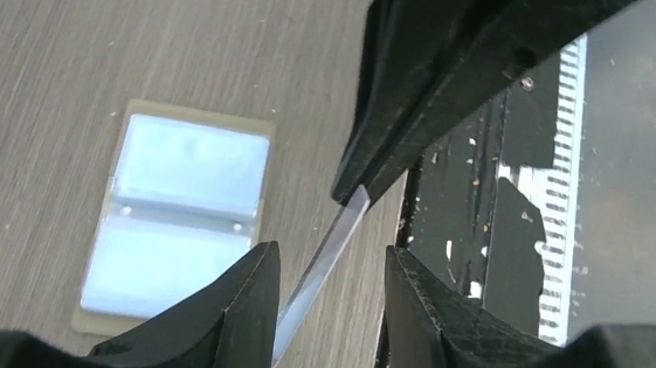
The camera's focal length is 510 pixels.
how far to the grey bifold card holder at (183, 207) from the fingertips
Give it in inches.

8.2

